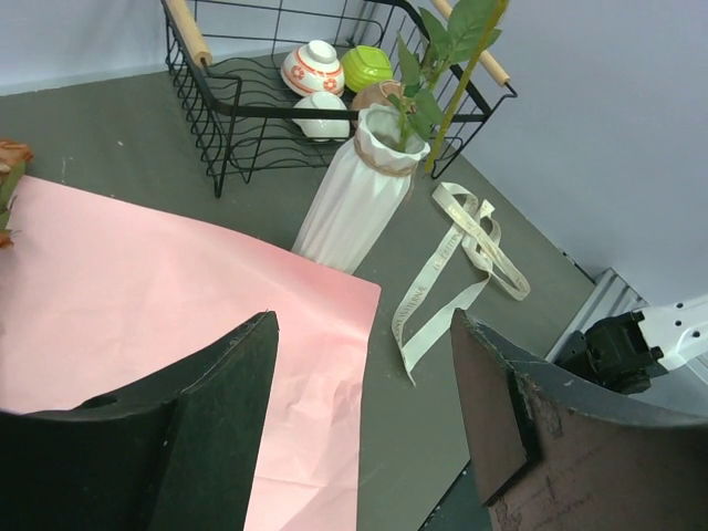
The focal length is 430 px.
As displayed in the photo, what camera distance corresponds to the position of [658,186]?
2.307 ft

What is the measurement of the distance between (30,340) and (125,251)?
0.416ft

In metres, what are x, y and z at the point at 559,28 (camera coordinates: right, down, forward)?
(0.326, -0.389, 0.699)

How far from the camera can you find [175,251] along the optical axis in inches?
19.80

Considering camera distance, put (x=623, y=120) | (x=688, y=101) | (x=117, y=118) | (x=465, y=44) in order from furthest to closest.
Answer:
(x=623, y=120) → (x=688, y=101) → (x=117, y=118) → (x=465, y=44)

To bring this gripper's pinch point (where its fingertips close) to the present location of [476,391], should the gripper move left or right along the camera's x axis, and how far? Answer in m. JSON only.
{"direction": "right", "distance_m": 0.030}

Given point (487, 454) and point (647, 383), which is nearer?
point (487, 454)

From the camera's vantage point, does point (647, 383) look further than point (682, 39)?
No

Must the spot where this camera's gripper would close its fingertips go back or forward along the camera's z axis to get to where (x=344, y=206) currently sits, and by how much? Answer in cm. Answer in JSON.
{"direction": "forward", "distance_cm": 27.4}

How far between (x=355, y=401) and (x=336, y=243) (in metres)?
0.18

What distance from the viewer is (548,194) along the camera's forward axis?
0.83 metres

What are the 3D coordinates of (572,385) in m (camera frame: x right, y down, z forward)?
(0.041, 0.023, 0.083)

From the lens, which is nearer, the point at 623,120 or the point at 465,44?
the point at 465,44

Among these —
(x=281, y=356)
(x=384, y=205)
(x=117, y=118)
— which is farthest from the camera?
(x=117, y=118)

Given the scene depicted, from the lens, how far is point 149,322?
451mm

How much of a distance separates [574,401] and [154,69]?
2.488 feet

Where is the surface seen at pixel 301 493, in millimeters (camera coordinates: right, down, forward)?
(-56, 221, 416)

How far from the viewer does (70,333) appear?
1.368 ft

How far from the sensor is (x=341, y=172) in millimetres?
408

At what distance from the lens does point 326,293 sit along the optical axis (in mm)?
518

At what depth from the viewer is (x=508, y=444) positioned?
0.09 metres

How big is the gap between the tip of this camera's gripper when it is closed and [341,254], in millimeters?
330

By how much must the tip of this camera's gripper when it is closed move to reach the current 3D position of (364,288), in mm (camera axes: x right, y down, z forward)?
(5, 6, 342)

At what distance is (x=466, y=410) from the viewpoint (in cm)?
12.5

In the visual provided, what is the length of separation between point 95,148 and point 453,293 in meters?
0.52

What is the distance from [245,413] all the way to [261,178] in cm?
54.6

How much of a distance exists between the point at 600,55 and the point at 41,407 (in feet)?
2.82
